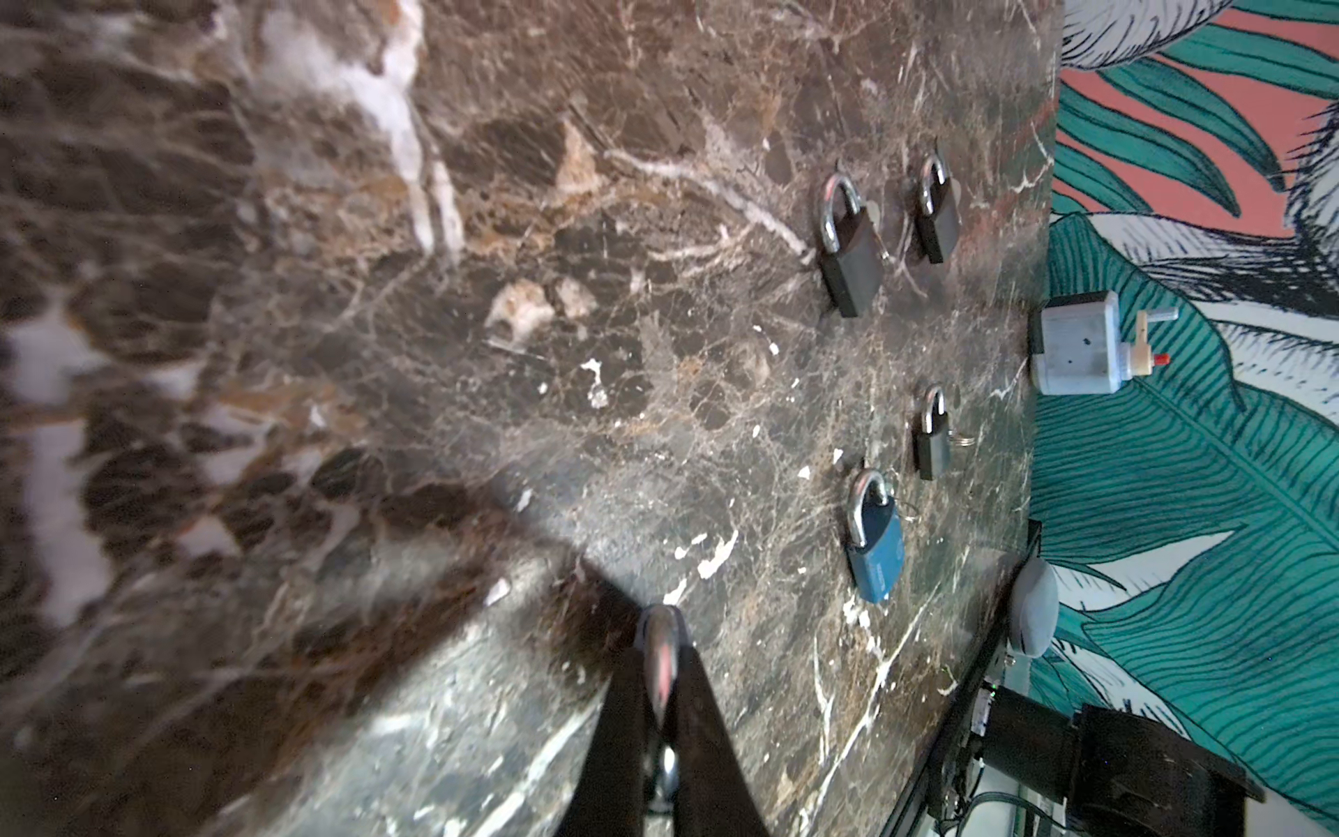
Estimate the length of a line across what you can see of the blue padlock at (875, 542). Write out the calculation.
Physical size ≈ 6.2 cm
Edge pixels: (875, 470), (875, 602)
Apparent size = 602 − 470 = 132 px
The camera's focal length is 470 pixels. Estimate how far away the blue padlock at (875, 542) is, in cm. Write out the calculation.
Depth = focal length × physical size ÷ apparent size = 470 × 6.2 ÷ 132 = 22.1 cm
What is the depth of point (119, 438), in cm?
6.6
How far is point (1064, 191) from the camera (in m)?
0.534
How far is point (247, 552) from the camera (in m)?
0.076
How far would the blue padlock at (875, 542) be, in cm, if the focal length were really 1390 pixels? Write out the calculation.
Depth = focal length × physical size ÷ apparent size = 1390 × 6.2 ÷ 132 = 65.3 cm
